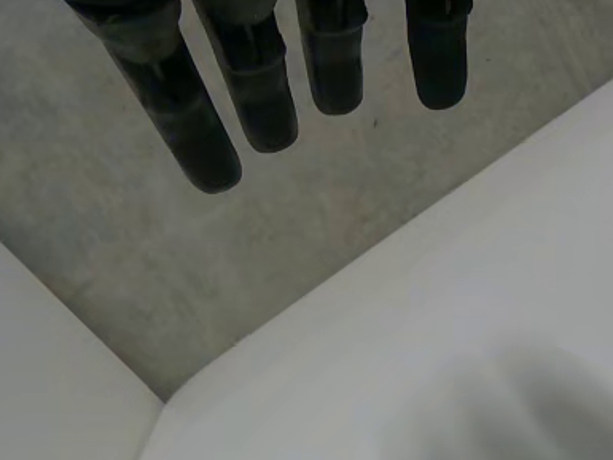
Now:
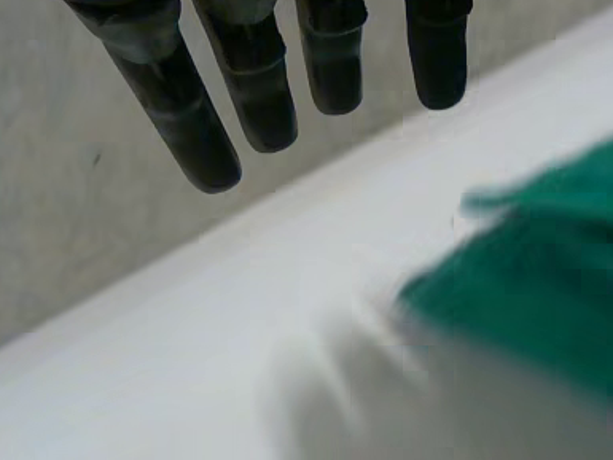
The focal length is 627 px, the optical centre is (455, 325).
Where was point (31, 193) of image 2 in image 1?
[327, 159]
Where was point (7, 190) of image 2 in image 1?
[310, 158]
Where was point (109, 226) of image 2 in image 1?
[385, 183]
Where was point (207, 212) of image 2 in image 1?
[464, 164]
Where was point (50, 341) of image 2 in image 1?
[361, 280]
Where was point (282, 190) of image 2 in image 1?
[529, 138]
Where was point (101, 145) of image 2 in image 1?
[379, 112]
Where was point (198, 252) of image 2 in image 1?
[469, 198]
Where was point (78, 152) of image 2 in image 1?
[362, 120]
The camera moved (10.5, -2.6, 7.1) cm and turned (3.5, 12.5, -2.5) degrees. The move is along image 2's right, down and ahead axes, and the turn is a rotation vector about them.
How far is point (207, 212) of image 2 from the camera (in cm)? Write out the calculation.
Match in image 1: (464, 164)
Lens distortion: small
Corrected for the turn = (464, 164) rotated by (-3.5, -12.5, 2.5) degrees = (333, 199)
Shift in x = 333 − 207 = 126 px
Pixels from centre = 333 − 455 = -122 px
Depth = (focal length × move right − pixels from centre × move ahead) / shift = (627 × 10.5 − (-122) × 7.1) / 126 = (6583.5 − (-866.2)) / 126 = 7449.7 / 126 = 59.1 cm
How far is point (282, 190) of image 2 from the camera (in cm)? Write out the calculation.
Match in image 1: (529, 138)
Lens distortion: small
Corrected for the turn = (529, 138) rotated by (-3.5, -12.5, 2.5) degrees = (399, 180)
Shift in x = 399 − 282 = 117 px
Pixels from centre = 399 − 455 = -56 px
Depth = (focal length × move right − pixels from centre × move ahead) / shift = (627 × 10.5 − (-56) × 7.1) / 117 = (6583.5 − (-397.6)) / 117 = 6981.1 / 117 = 59.7 cm
